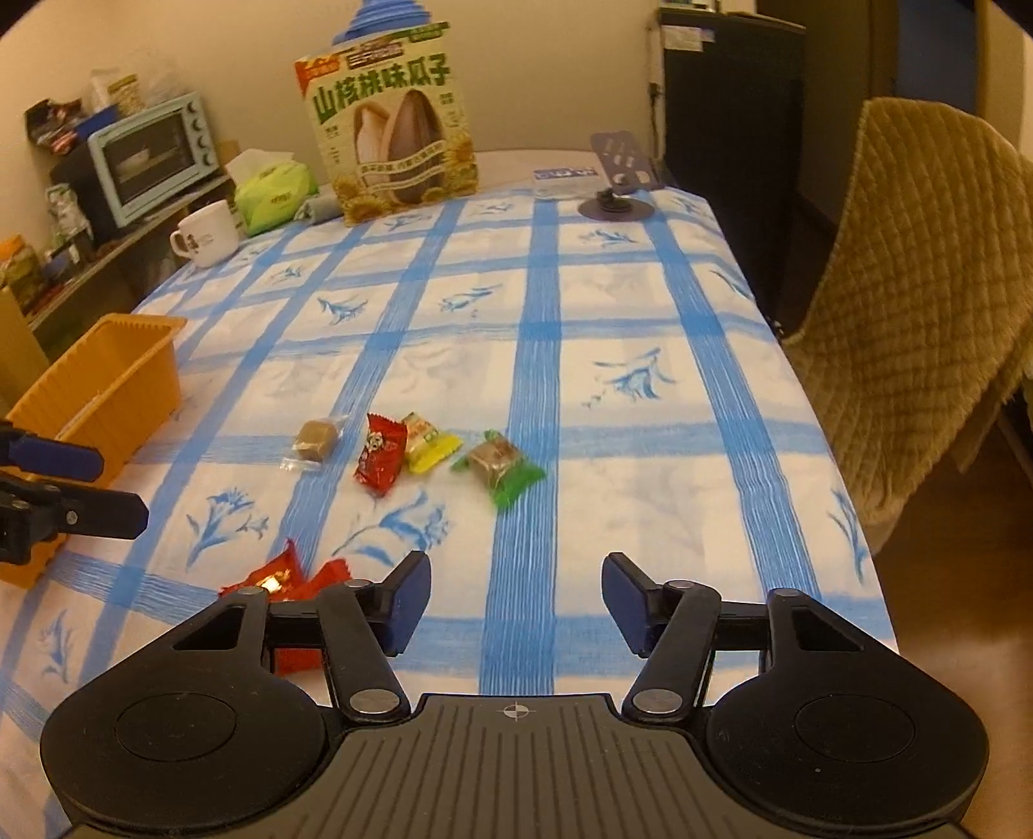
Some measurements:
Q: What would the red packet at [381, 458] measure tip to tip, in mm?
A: About 38 mm.
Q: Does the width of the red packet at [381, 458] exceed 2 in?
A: No.
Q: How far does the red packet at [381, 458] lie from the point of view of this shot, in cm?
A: About 23.6 cm.
